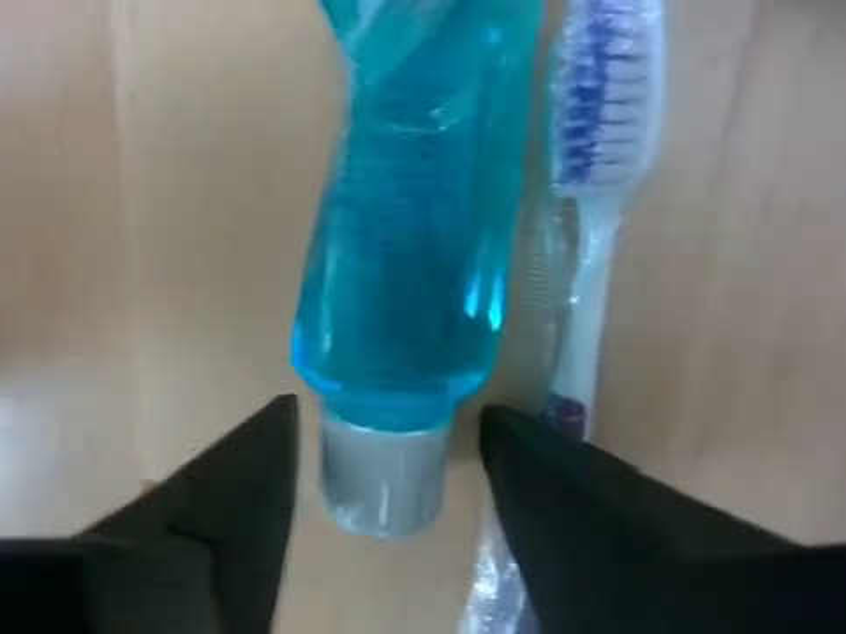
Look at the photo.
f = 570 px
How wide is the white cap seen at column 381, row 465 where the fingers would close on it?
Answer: 1.9 centimeters
